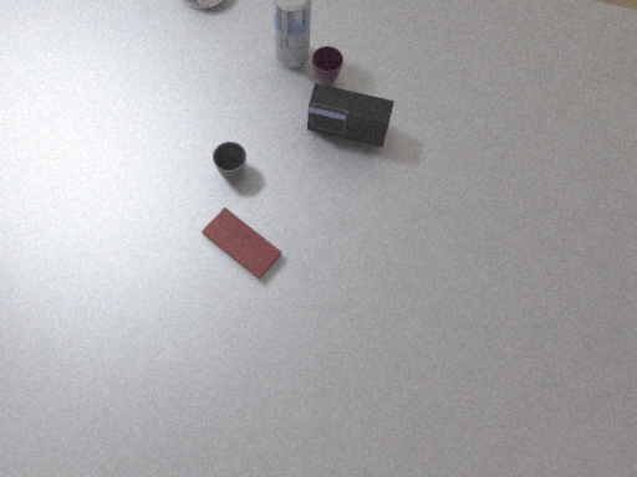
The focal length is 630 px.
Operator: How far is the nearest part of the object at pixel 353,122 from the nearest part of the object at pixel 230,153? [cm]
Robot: Approximately 10.4 centimeters
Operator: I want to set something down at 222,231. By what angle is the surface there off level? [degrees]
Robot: Approximately 0°
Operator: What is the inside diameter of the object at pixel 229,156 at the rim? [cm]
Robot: Approximately 4.3 centimeters
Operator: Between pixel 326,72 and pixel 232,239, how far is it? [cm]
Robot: Approximately 28.5 centimeters
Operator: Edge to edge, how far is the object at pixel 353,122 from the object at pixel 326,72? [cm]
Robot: Approximately 3.4 centimeters
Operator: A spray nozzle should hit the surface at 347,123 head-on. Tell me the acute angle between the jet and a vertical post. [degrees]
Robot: Approximately 90°
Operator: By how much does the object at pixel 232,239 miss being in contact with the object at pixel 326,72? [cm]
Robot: Approximately 24.7 centimeters
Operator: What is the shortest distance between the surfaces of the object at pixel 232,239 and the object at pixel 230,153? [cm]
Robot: Approximately 4.5 centimeters
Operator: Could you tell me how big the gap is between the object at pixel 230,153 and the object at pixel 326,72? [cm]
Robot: Approximately 16.5 centimeters
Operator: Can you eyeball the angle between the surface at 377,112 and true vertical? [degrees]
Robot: Approximately 90°
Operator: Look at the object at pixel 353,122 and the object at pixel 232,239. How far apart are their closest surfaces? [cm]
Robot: Approximately 17.5 centimeters
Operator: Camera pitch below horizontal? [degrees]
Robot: Approximately 69°
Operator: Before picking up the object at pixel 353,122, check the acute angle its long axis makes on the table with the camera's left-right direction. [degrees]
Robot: Approximately 13°
